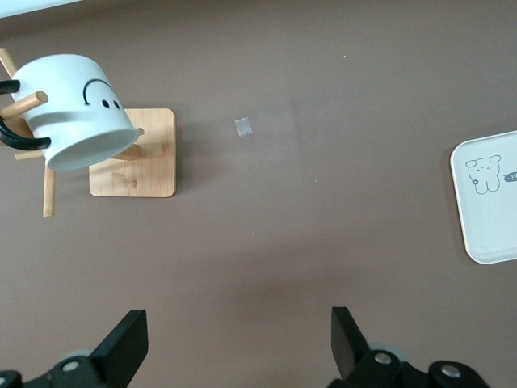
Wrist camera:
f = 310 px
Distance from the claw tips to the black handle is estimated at 23.3cm.
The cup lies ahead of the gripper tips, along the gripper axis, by 13.1cm.
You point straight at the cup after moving 15.3cm left and 11.6cm up.
